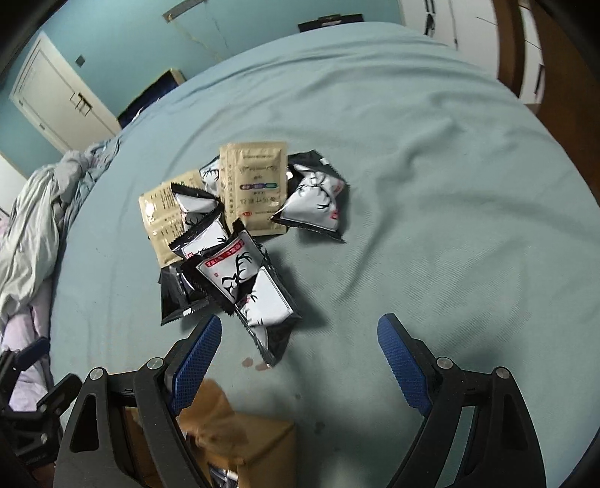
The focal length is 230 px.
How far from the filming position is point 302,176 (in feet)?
0.566

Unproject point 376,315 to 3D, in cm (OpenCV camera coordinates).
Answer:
(5.1, 4.1, 14.6)

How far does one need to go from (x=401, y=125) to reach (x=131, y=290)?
0.365 metres

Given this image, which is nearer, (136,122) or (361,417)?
(361,417)

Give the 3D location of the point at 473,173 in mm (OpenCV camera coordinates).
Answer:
(158, -73, 157)

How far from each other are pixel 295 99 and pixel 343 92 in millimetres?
69

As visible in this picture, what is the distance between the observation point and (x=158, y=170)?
32.4cm

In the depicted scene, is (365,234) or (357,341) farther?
(365,234)

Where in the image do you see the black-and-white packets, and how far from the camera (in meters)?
[233,273], 0.160 meters

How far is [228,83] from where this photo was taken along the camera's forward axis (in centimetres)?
40.6

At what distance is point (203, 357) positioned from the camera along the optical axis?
8.8 cm

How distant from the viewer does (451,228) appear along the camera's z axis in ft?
0.488

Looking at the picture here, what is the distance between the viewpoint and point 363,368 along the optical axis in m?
0.135

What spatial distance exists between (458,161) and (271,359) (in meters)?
0.233

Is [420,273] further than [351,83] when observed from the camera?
No

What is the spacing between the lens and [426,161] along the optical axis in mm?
175

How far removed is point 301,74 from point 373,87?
147 millimetres

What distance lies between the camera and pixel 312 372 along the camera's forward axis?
0.145 m
